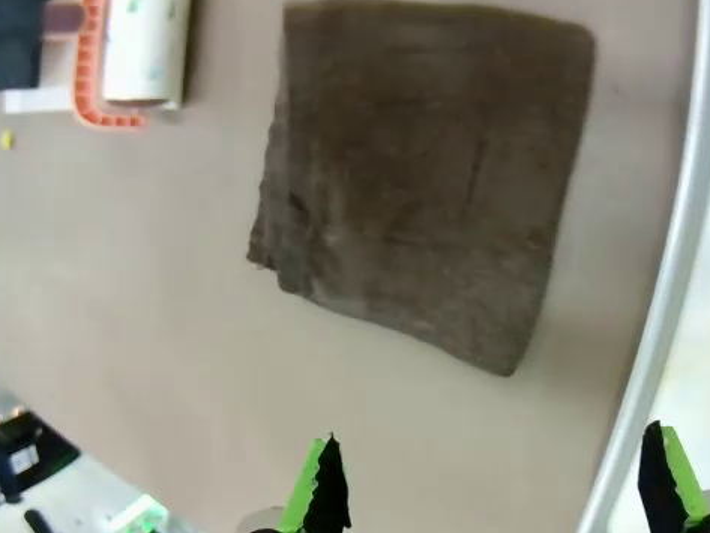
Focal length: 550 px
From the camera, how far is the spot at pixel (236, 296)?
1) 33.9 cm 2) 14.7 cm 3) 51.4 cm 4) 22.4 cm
1) 33.9 cm
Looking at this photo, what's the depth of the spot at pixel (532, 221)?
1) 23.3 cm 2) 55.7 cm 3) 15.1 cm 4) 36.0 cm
1) 23.3 cm
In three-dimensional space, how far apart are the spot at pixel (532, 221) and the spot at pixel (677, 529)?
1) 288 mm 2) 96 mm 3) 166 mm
3) 166 mm
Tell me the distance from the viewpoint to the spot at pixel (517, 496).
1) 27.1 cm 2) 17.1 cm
1) 27.1 cm
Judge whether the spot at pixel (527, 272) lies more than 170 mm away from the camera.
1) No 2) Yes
2) Yes
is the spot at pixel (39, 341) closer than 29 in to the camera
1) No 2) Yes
2) Yes
